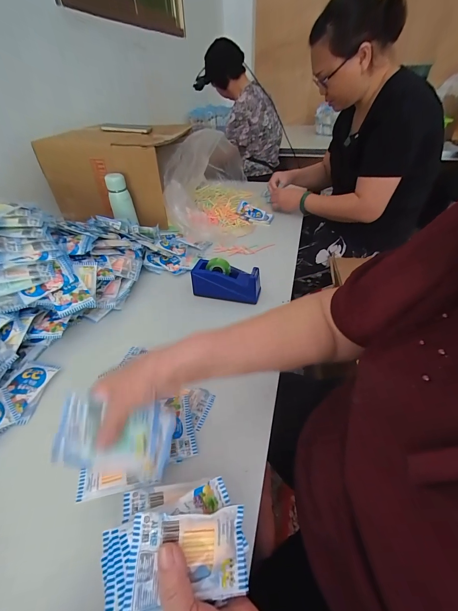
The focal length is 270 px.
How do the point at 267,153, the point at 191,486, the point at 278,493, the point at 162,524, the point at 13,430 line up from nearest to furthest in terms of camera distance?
the point at 162,524
the point at 191,486
the point at 13,430
the point at 278,493
the point at 267,153

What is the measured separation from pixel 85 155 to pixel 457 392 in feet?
3.161

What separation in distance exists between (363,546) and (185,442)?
0.730ft

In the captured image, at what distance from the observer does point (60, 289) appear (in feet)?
1.704

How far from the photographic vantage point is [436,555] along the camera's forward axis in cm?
17.4

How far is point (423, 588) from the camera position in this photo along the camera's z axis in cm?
17.1

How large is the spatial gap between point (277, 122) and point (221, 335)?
1500 millimetres

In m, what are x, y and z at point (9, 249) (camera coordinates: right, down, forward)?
(-0.401, -0.103, 0.491)

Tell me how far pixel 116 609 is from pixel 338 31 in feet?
3.476

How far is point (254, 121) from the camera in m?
1.345

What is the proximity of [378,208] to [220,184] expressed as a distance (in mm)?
635

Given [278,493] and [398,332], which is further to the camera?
[278,493]

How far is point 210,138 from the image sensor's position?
0.902m

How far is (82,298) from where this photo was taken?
1.724ft

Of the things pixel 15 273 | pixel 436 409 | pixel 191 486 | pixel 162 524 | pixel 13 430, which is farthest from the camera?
pixel 15 273

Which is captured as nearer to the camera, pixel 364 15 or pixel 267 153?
pixel 364 15

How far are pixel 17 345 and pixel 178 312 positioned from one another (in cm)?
32.1

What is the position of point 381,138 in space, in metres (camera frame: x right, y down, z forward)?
(0.423, -0.464, 0.747)

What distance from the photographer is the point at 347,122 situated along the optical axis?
0.892m

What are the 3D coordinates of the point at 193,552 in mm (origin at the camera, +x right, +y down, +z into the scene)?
(-32, 217, 236)

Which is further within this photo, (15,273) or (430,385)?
(15,273)

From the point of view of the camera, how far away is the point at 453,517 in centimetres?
17.8

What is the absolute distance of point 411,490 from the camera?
20.4 cm
